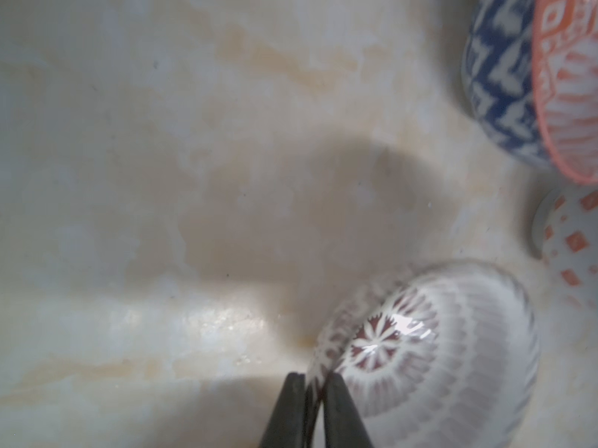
* **sensor-to-dark-lattice white bowl at pixel x=443, y=350 distance:** 12.8 cm
* **sensor-to-spot at pixel x=227, y=59 distance:** 10.0 cm
* **3D dist the dark-lattice white bowl at pixel x=443, y=350 to the spot at pixel x=40, y=99:** 19.4 cm
* **greater camera distance (the spot at pixel x=467, y=171, the spot at pixel x=40, y=99):** the spot at pixel x=467, y=171
* **estimated depth of the spot at pixel x=153, y=260:** 10.6 cm
* **depth of the spot at pixel x=230, y=231:** 11.4 cm
